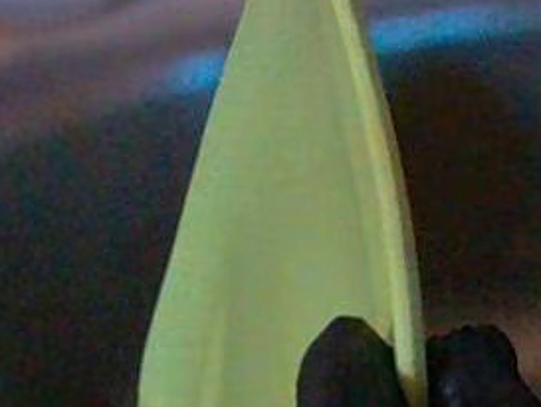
Say the depth of pixel <476, 12>.
Approximately 32.4 cm.
Is pixel <266, 74> at less than 10 cm from the camera?
No.
What is the distance between the camera and pixel <510, 48>?
Approximately 32.0 cm.
pixel <387, 286> further than 19 cm from cam
No.
In this photo, does pixel <387, 360> lie less than 5 cm from the point the shot was taken from?
No.
In three-dimensional space, how far apart are pixel <478, 398> and pixel <476, 12>?
Approximately 27.7 cm.
